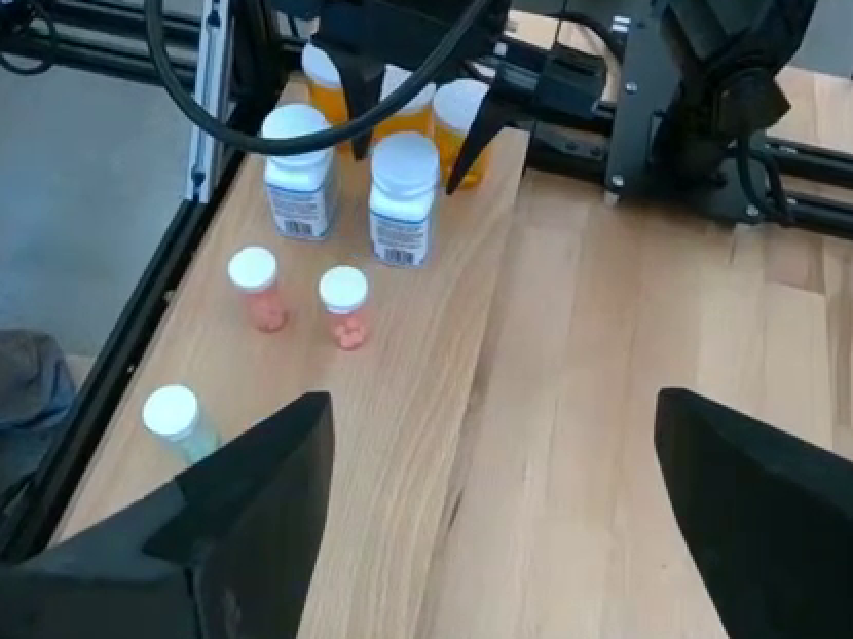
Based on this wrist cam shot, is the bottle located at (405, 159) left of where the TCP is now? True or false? true
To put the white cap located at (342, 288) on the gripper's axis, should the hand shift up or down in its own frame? down
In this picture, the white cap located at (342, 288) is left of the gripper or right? left
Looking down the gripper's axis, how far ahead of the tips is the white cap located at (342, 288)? 25.0 centimeters
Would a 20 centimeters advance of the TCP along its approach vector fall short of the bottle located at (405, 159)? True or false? true
